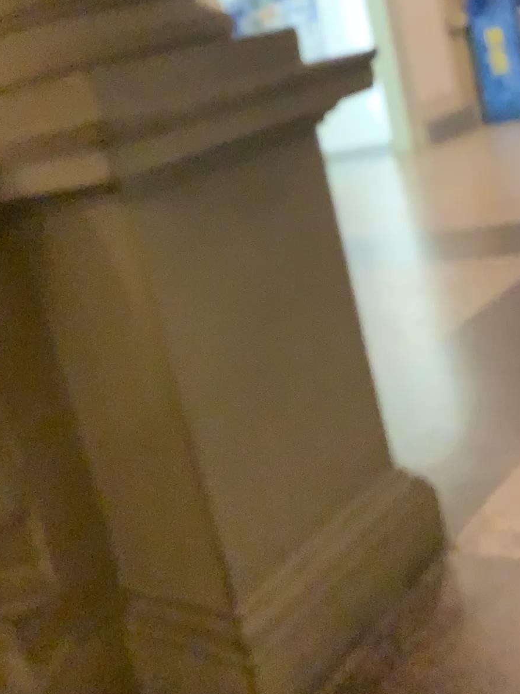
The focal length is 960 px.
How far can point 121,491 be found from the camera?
148cm

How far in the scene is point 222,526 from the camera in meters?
1.40

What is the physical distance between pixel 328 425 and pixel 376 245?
277 centimetres

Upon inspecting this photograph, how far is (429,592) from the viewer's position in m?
1.69

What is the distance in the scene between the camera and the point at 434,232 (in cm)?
434

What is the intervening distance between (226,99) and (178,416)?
17.6 inches

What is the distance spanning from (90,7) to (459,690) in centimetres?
110

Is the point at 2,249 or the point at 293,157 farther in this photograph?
the point at 293,157

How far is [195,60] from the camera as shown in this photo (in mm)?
1350

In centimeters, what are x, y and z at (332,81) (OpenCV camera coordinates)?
(11, -40, 144)

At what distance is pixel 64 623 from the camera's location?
1477 mm

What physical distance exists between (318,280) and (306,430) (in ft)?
0.81

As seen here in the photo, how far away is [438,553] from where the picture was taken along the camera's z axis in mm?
1806

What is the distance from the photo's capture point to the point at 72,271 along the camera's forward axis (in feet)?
4.51

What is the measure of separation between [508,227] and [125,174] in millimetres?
3205

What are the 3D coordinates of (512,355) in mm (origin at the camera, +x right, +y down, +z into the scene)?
(682, 20, 2654)

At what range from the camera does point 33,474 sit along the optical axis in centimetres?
143

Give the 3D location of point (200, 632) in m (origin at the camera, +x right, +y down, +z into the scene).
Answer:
(-0.09, 0.42, 1.45)

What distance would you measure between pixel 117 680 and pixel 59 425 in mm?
417
